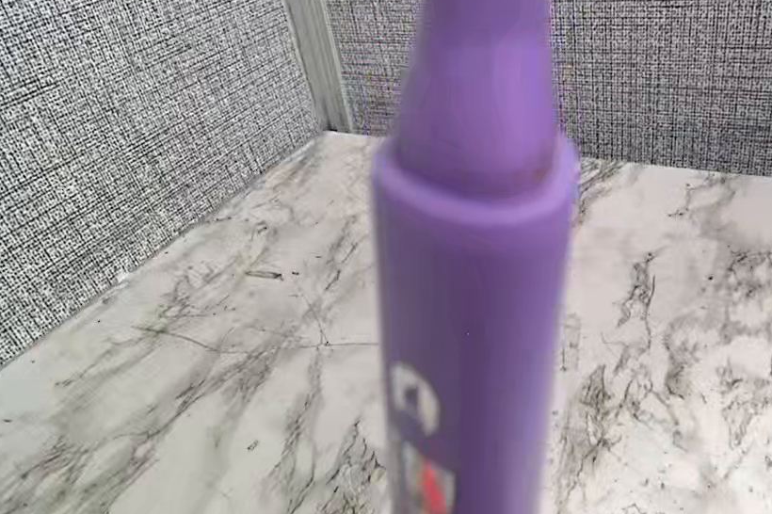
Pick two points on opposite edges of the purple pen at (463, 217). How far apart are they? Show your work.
Physical size ≈ 1.5 cm
Endpoints: (374, 208), (568, 228)
Apparent size = √((568 - 374)² + (228 - 208)²) = 195 px
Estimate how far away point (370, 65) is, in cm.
87.9
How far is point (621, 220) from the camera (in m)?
0.602
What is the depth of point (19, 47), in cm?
58.6
